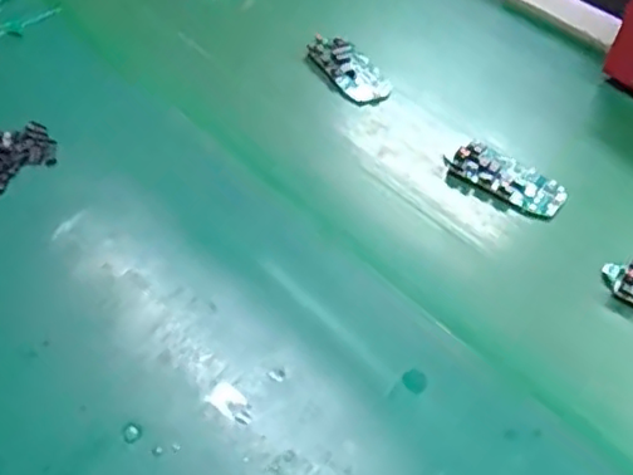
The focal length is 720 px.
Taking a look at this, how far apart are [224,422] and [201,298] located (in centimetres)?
8.7

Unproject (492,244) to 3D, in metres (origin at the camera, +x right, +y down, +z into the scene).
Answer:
(0.129, 0.005, 0.523)

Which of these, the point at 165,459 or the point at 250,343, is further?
the point at 250,343

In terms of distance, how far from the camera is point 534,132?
25.44 inches

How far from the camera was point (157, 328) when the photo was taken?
44.3 cm

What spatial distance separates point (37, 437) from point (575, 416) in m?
0.308

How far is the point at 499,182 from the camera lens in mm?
555

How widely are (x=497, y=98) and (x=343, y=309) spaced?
324 mm

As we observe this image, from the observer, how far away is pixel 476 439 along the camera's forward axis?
40.5 centimetres

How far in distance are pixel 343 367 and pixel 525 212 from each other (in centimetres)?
21.3

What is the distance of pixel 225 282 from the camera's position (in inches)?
18.46

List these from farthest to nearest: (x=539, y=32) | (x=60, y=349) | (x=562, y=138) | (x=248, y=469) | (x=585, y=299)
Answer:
(x=539, y=32) > (x=562, y=138) > (x=585, y=299) > (x=60, y=349) > (x=248, y=469)

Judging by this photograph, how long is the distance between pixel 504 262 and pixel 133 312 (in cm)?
25.6

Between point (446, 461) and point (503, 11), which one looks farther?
point (503, 11)

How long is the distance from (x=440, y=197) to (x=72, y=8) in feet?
1.306

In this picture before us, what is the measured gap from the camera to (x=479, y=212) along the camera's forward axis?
0.547m

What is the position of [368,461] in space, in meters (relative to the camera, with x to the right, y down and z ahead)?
(0.028, 0.121, 0.390)

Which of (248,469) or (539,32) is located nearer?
(248,469)

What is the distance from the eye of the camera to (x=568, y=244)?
1.737ft

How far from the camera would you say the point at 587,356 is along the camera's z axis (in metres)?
0.464

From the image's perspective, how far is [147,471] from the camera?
0.381 m

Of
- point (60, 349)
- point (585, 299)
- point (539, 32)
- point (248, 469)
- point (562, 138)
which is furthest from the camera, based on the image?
point (539, 32)

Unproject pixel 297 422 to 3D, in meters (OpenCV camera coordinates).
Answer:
(-0.011, 0.103, 0.404)
